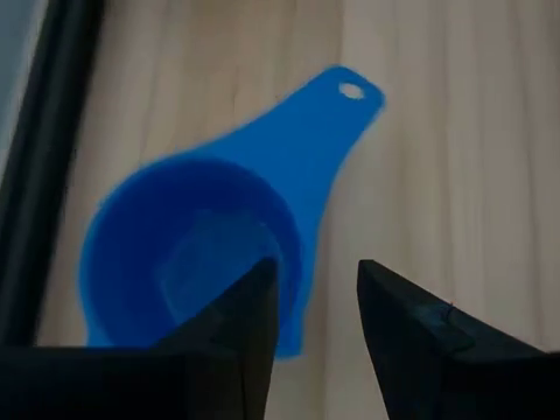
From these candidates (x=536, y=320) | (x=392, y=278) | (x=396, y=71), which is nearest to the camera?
(x=392, y=278)

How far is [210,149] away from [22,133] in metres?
0.107

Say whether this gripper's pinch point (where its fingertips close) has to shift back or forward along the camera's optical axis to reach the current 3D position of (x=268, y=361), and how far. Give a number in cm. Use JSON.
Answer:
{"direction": "back", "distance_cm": 2.7}

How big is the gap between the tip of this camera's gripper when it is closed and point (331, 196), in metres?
0.071

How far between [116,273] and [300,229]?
67mm

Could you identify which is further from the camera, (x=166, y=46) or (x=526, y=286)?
(x=166, y=46)

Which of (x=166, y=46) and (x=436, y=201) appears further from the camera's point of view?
(x=166, y=46)

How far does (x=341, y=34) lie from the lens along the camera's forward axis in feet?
0.636

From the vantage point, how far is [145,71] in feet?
0.642

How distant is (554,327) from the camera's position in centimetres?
15.5

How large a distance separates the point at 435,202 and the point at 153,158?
0.442ft

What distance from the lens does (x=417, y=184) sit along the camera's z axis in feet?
0.567

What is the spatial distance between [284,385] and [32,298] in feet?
0.386

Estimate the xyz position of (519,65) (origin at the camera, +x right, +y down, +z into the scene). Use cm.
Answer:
(12.0, -7.2, 18.4)

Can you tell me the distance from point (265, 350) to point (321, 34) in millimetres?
169

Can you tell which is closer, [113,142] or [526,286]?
[526,286]

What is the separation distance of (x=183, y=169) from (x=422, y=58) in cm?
13.4

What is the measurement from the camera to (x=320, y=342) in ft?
0.524

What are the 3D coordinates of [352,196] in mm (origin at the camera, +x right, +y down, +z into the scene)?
(34, -6, 174)

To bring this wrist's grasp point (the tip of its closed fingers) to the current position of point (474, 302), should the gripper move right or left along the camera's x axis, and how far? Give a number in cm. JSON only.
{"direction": "right", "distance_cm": 7.0}

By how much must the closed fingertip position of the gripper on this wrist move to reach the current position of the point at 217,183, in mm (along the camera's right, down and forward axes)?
(-37, -30, 36)

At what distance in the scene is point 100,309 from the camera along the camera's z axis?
0.123 meters

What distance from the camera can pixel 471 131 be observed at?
0.581 feet

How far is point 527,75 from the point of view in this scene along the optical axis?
0.182m

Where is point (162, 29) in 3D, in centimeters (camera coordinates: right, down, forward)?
(-6.2, -9.5, 20.1)

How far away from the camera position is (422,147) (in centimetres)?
17.7

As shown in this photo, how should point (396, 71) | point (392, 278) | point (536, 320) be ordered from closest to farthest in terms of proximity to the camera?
point (392, 278) → point (536, 320) → point (396, 71)
